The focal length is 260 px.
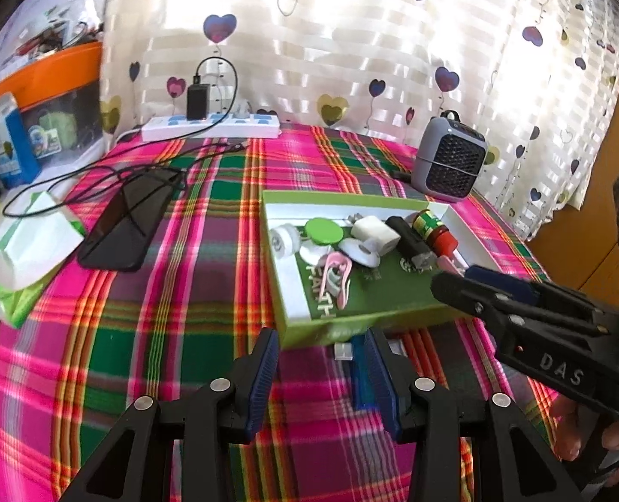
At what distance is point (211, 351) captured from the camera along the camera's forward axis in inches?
6.26

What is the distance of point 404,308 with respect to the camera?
0.215 m

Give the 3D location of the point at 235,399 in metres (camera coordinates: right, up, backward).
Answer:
(-0.024, -0.046, -0.071)

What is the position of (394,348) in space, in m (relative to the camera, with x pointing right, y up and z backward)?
(0.065, -0.075, -0.185)

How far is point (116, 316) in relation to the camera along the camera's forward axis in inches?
6.19

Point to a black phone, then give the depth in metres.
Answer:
(124, 228), 0.211 metres

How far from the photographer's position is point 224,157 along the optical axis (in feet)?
1.165

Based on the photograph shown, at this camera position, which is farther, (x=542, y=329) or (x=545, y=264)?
(x=545, y=264)

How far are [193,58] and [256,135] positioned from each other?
0.745 ft

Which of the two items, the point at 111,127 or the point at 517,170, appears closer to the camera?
the point at 111,127

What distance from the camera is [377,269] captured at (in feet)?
0.794

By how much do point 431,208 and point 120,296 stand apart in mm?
345

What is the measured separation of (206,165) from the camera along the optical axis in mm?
331

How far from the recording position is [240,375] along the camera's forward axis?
3.16 inches

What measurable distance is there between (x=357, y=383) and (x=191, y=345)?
114 millimetres

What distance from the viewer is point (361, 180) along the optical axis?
365mm

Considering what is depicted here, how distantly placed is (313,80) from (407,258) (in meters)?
0.422

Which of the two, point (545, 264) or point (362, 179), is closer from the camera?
point (362, 179)
